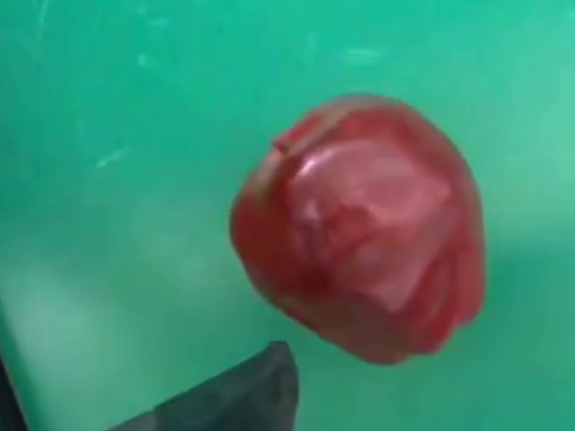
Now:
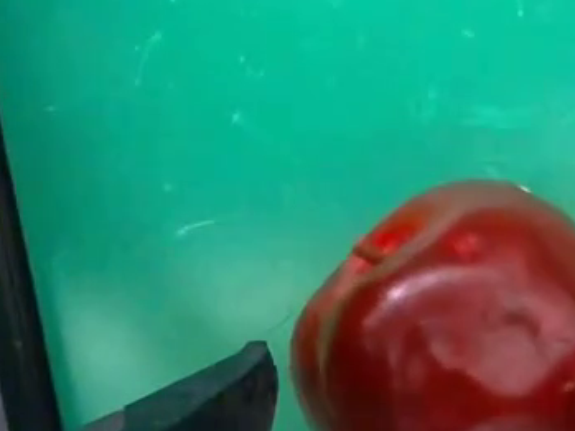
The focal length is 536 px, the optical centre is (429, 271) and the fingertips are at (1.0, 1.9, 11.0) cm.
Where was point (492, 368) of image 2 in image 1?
[378, 205]
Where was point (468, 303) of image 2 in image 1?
[359, 163]
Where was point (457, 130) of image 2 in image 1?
[334, 69]
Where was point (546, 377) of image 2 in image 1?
[413, 210]
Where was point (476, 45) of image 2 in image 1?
out of view
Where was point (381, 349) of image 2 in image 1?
[302, 199]
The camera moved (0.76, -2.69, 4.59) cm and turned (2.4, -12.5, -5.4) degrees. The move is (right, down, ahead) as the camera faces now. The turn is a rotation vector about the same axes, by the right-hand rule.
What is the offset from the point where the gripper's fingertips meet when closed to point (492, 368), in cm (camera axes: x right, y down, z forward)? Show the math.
Match in image 1: (378, 205)
Lens distortion: small
With the camera's turn undone = (378, 205) rotated by (-2.4, 12.5, 5.4) degrees = (501, 229)
Parallax in y = 229 - 368 = -139 px
Pixels from centre = 229 - 271 = -42 px
Depth = (focal length * move down - pixels from centre * move ahead) / parallax = (536 * (-2.69) - (-42) * 4.59) / (-139) = (-1441.84 - (-192.78)) / (-139) = -1249.06 / (-139) = 9.0 cm
Right of the camera = (x - centre x) * depth / focal length = (492 - 429) * 9.0 / 536 = 1.1 cm
Down from the camera = (y - centre y) * depth / focal length = (368 - 271) * 9.0 / 536 = 1.6 cm
From the fingertips = (right, down, depth) - fingertips = (1.1, 1.6, 9.0) - (1.0, 1.9, 11.0) = (0.1, -0.3, -2.0) cm
Is that point where the fingertips would close? yes
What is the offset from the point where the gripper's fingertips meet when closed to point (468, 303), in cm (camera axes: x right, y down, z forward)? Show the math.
Match in image 1: (359, 163)
Lens distortion: small
With the camera's turn undone = (359, 163) rotated by (-2.4, 12.5, 5.4) degrees = (486, 186)
Parallax in y = 186 - 303 = -117 px
Pixels from centre = 186 - 271 = -85 px
Depth = (focal length * move down - pixels from centre * move ahead) / parallax = (536 * (-2.69) - (-85) * 4.59) / (-117) = (-1441.84 - (-390.15)) / (-117) = -1051.69 / (-117) = 9.0 cm
Right of the camera = (x - centre x) * depth / focal length = (468 - 429) * 9.0 / 536 = 0.7 cm
Down from the camera = (y - centre y) * depth / focal length = (303 - 271) * 9.0 / 536 = 0.5 cm
From the fingertips = (right, down, depth) - fingertips = (0.7, 0.5, 9.0) - (1.0, 1.9, 11.0) = (-0.3, -1.4, -2.0) cm
Is that point where the fingertips would close? no
